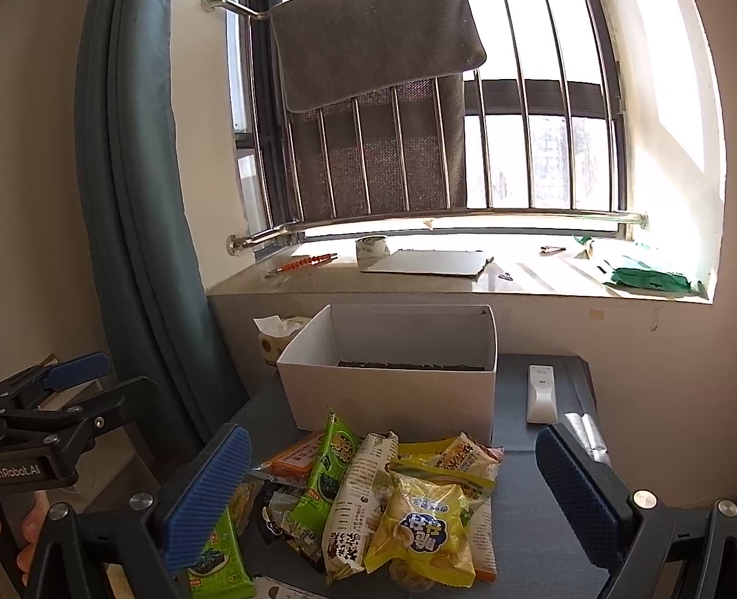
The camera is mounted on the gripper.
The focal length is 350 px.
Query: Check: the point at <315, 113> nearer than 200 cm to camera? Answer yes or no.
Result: yes
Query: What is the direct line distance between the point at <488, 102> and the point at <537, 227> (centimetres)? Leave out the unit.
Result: 44
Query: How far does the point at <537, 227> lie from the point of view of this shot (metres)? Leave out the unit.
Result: 1.03
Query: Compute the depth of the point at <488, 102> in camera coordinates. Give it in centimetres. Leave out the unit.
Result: 85
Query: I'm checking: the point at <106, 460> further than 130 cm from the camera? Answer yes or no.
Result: no
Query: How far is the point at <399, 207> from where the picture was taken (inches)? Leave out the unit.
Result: 42
